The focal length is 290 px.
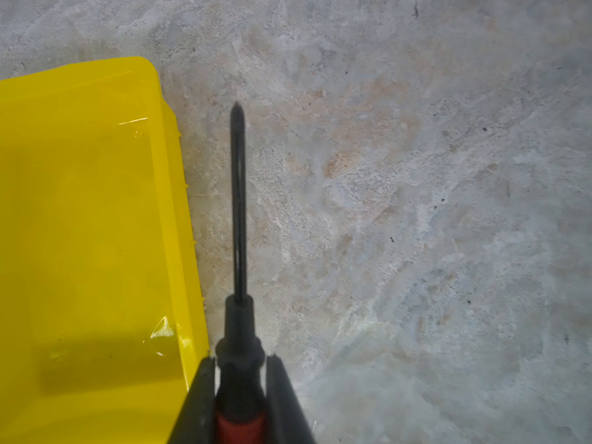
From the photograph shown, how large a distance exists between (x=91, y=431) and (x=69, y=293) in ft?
0.366

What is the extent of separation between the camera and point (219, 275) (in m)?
0.247

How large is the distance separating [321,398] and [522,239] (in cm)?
20.8

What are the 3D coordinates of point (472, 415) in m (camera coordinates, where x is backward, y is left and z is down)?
(-0.274, -0.141, 0.148)

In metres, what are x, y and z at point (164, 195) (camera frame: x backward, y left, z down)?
(-0.174, 0.086, -0.016)

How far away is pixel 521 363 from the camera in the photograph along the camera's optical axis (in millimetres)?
277

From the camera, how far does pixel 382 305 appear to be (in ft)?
0.868

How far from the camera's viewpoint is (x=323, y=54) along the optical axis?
25.7 centimetres

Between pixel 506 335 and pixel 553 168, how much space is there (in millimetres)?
134

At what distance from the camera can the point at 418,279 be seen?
267 millimetres

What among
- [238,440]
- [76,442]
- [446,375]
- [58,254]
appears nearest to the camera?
[238,440]

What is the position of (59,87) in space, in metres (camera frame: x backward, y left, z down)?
(-0.167, 0.162, -0.087)

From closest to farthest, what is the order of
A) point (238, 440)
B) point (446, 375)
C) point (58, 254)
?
point (238, 440) → point (58, 254) → point (446, 375)

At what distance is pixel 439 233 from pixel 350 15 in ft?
0.633

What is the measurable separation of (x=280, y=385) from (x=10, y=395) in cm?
27.7

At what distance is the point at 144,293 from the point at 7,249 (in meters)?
0.122

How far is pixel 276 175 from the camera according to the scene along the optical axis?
0.253m

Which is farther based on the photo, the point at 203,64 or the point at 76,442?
the point at 203,64

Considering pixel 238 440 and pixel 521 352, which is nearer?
pixel 238 440

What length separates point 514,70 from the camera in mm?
274

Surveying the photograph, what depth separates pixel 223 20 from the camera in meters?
0.246

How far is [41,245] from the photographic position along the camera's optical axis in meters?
0.225

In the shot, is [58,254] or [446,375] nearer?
[58,254]
